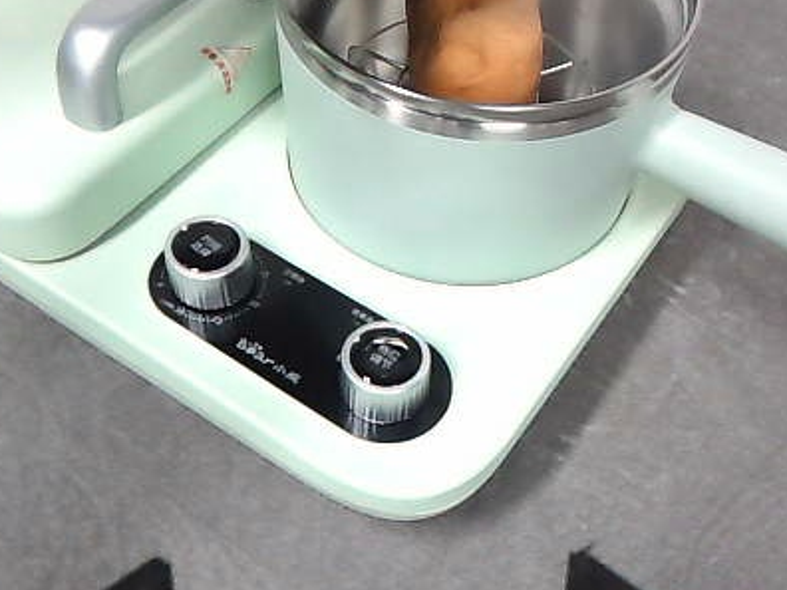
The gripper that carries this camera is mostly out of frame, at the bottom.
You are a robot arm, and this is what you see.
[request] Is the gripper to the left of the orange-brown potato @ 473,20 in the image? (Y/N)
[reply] Y
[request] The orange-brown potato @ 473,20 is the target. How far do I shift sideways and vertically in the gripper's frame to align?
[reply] 3.8 centimeters right and 7.3 centimeters up
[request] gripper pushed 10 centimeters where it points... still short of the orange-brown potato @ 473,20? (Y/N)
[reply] Y
